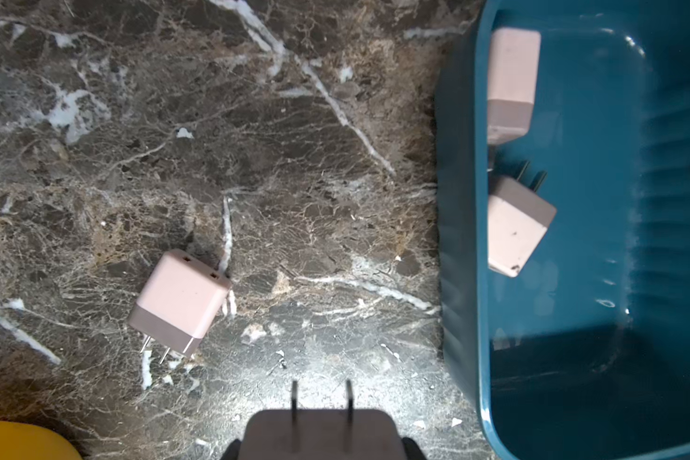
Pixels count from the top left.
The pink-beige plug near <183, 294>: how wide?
40 millimetres.
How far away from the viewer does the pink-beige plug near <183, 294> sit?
176 millimetres.
